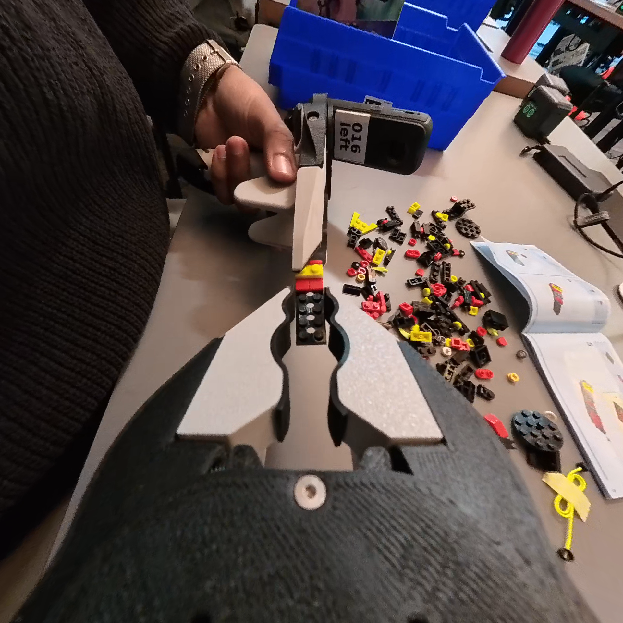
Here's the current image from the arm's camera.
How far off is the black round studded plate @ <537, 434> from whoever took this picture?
Roughly 19.9 centimeters.
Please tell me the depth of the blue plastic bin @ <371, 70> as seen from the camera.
Close to 33.1 centimeters.
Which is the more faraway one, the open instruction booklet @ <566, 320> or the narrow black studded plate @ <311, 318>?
My answer is the open instruction booklet.
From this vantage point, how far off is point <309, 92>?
I'd estimate 35.9 centimeters.
